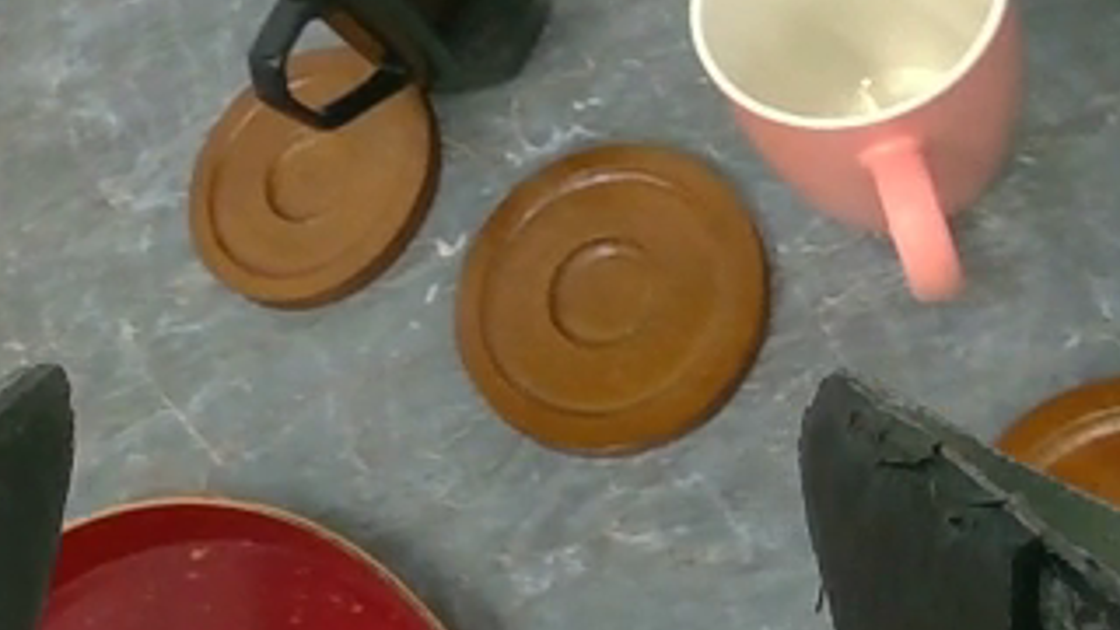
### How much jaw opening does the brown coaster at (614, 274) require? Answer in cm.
From the image, the width of the brown coaster at (614, 274) is estimated at 10.7 cm.

